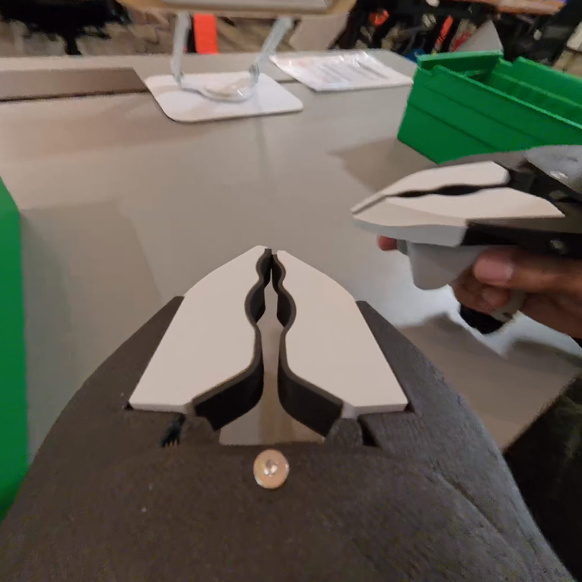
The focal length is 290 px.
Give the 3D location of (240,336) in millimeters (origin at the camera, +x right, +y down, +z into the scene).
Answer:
(-15, 12, 82)

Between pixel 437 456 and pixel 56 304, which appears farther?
pixel 56 304

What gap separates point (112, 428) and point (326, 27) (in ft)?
9.992

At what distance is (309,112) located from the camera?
46.3 cm

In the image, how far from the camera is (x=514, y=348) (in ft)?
0.800

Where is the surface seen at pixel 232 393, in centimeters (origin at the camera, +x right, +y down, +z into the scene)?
(-1.4, 2.4, 6.9)

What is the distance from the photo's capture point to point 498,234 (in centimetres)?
14.0

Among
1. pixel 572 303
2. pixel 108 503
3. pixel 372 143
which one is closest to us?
pixel 108 503

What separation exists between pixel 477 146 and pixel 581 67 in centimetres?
643.8

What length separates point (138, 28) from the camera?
2.805 metres

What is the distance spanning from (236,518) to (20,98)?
0.564 m

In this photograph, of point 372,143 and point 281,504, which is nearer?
point 281,504

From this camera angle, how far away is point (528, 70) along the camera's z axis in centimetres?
43.9

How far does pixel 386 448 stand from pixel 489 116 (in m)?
0.419

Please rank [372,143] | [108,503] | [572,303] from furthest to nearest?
[372,143] > [572,303] > [108,503]

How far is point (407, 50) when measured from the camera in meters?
2.642

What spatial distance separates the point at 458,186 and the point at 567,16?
364.7cm

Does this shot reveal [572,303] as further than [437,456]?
Yes

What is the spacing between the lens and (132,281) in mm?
222

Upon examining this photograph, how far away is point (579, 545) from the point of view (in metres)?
0.223

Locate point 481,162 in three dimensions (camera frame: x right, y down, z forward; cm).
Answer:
(11.6, -8.0, 18.0)

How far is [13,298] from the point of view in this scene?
17.7 cm

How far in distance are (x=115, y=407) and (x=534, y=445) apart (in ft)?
1.118
